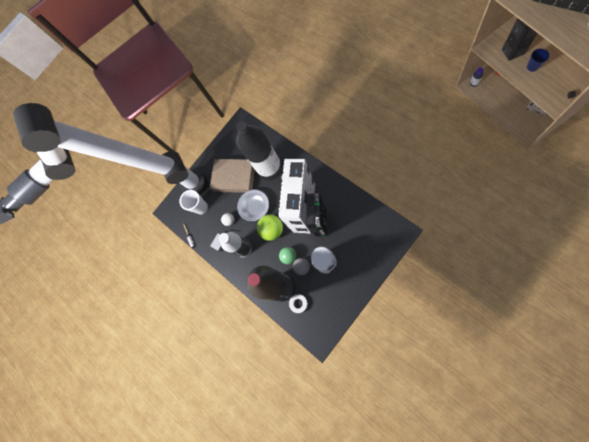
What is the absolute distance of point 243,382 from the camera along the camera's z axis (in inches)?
73.55

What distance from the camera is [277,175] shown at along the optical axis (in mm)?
1274

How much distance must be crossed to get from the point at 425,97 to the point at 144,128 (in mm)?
1546

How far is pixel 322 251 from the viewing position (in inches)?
42.30

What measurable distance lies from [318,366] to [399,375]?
38.7 centimetres

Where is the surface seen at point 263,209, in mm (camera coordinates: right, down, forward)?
(-106, -40, 1261)

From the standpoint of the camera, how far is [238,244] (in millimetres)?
1120

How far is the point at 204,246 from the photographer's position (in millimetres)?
1276

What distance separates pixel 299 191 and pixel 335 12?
1772 millimetres

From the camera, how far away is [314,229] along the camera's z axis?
1.107 metres

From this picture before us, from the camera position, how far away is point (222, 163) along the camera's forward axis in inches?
51.05

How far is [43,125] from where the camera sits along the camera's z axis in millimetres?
787

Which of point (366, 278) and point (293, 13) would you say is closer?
point (366, 278)

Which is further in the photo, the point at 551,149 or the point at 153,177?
the point at 153,177

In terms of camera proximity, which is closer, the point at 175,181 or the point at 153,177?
the point at 175,181

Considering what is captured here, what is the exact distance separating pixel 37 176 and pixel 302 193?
71.3cm

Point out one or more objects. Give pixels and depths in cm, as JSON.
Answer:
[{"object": "bowl", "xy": [253, 205], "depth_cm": 127.3}, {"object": "box", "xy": [317, 215], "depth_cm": 104.2}, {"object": "cup", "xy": [191, 201], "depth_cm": 128.6}, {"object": "bottle", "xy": [270, 284], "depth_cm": 93.5}]

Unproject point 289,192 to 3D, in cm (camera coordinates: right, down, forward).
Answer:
(-1.4, -7.9, 103.1)
